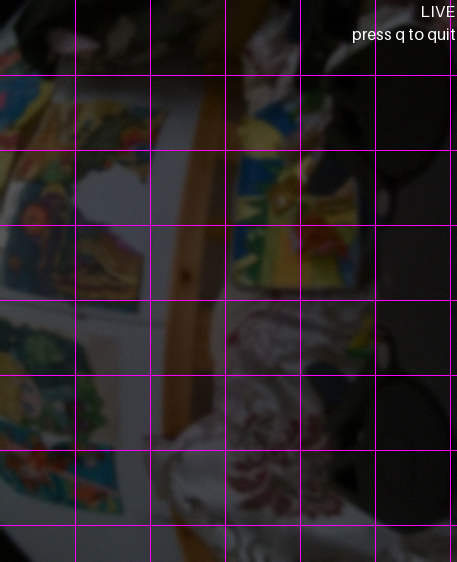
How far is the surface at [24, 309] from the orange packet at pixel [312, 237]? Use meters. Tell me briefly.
Best guess: 0.575 m.
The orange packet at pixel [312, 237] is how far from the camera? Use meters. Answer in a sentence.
I'd estimate 0.343 m.
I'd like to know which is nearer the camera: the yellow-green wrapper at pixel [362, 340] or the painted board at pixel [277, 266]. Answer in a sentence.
The yellow-green wrapper is the nearer one.
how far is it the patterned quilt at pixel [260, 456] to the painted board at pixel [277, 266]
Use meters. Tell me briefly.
Straight line: 0.289 m.
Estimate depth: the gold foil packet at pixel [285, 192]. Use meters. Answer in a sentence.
Its depth is about 0.413 m.
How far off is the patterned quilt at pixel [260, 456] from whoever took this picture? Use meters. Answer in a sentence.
The depth is 0.267 m.
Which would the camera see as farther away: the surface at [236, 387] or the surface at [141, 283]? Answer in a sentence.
The surface at [141, 283] lies farther out.
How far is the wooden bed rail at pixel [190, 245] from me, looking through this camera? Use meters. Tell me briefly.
Somewhere near 0.488 m.
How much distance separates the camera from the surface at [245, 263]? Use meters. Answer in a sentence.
It's 0.476 m away.
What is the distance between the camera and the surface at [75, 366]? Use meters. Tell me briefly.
About 0.434 m.
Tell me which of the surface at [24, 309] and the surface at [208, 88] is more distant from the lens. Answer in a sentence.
The surface at [208, 88] is farther.
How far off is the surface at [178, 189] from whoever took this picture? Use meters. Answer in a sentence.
I'd estimate 0.558 m.
